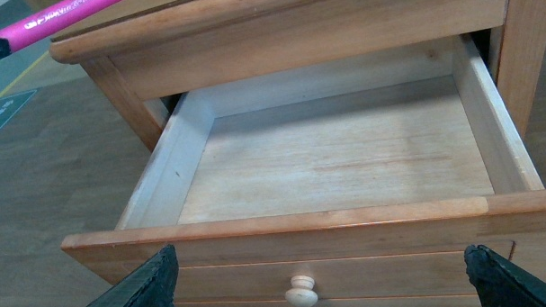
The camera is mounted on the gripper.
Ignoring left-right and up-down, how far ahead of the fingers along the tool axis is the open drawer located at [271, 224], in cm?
I'd say 11.7 centimetres.
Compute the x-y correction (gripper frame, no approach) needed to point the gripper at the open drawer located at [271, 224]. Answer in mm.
Shift 20 millimetres to the left and 81 millimetres down.
